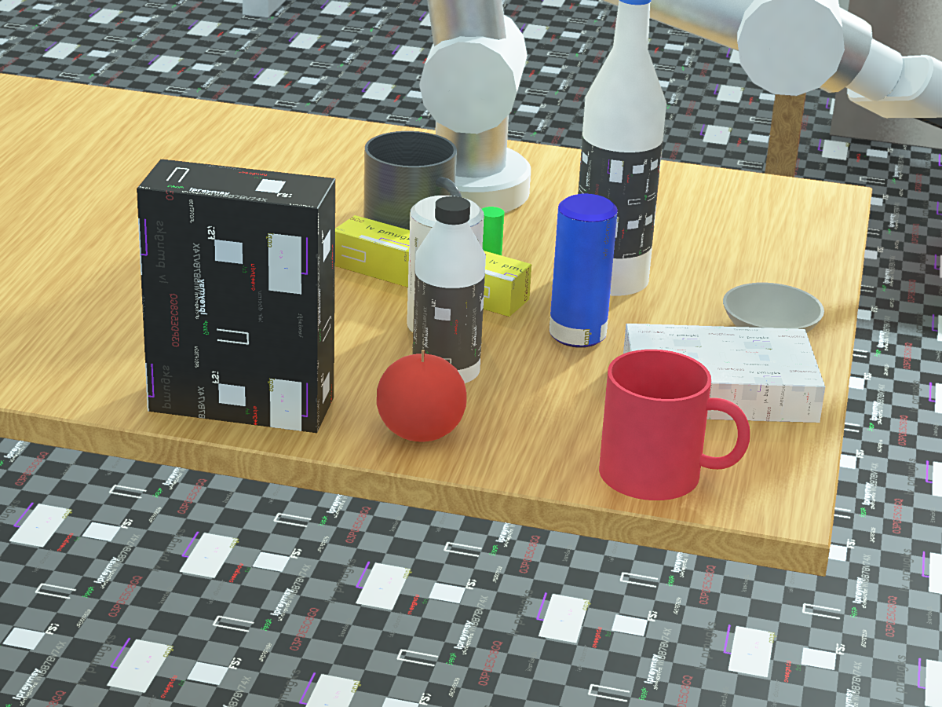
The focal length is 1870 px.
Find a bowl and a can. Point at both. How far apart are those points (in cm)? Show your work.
Bowl: at (772, 306), depth ≈ 177.7 cm
Can: at (582, 269), depth ≈ 166.7 cm
Gap across the image ≈ 19.0 cm
Depth gap = 177.7 − 166.7 = 11.0 cm
Straight-line distance = √(gap across the image² + depth gap²) = √(19.0² + 11.0²) = 22.0 cm
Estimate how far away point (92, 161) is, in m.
2.028
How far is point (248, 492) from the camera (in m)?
2.680
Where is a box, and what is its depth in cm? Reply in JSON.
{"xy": [746, 367], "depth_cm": 161.6}
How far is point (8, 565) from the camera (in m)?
2.503
